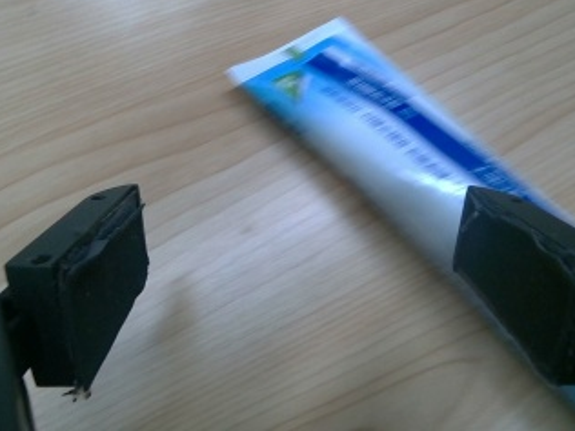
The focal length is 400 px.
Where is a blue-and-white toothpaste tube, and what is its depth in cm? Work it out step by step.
Pixel: (328, 84)
Endpoints: (359, 186), (434, 102)
Apparent size = sqrt((434 - 359)**2 + (186 - 102)**2) = 113 px
True size ~ 4.0 cm
Distance = focal length * true size / apparent size = 400 * 4.0 / 113 = 14.2 cm
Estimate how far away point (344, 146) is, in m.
0.135
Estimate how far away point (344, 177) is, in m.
0.152
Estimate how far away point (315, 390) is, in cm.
12.4
